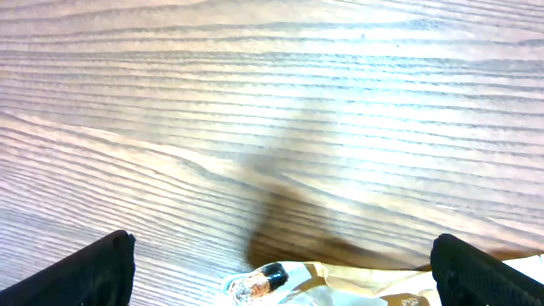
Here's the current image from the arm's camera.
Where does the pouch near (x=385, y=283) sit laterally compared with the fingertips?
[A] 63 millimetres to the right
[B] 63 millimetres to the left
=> A
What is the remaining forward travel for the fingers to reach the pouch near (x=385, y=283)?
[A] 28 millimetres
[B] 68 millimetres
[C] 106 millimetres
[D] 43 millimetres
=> B
